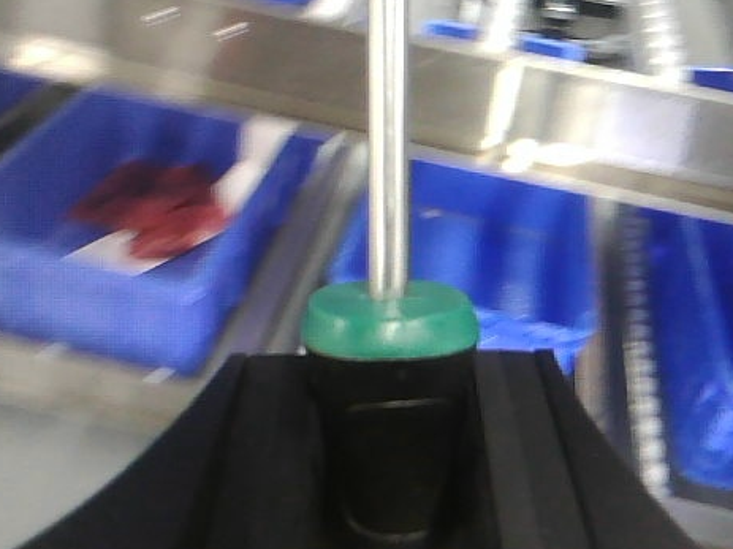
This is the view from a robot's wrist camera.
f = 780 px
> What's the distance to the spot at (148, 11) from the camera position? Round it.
61 centimetres
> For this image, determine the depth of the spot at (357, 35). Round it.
58 centimetres
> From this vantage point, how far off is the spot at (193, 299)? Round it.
92 centimetres
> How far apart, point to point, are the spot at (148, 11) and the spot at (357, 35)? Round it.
17 centimetres
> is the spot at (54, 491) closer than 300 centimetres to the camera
yep
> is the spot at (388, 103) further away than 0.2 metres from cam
nope
